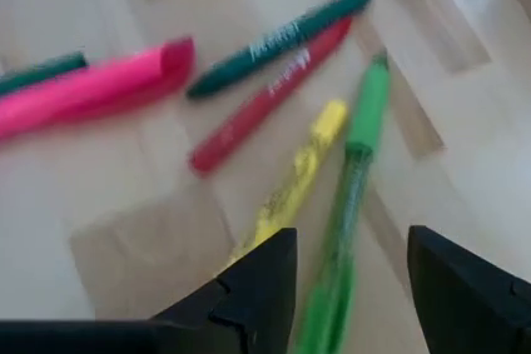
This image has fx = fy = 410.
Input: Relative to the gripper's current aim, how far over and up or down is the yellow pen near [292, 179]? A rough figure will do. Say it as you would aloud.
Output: two centimetres left, then one centimetre up
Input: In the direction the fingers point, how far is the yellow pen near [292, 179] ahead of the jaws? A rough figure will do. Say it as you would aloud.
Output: three centimetres
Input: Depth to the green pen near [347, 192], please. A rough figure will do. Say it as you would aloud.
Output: fourteen centimetres
